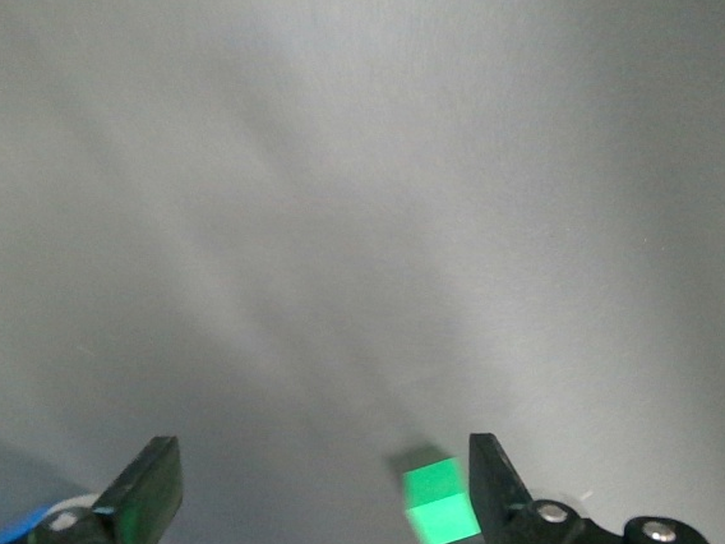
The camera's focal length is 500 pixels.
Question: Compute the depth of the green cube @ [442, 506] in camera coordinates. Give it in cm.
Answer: 30.6 centimetres.

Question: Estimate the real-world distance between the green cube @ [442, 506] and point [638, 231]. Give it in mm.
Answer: 201 millimetres.

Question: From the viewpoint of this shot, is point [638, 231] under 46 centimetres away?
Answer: Yes.

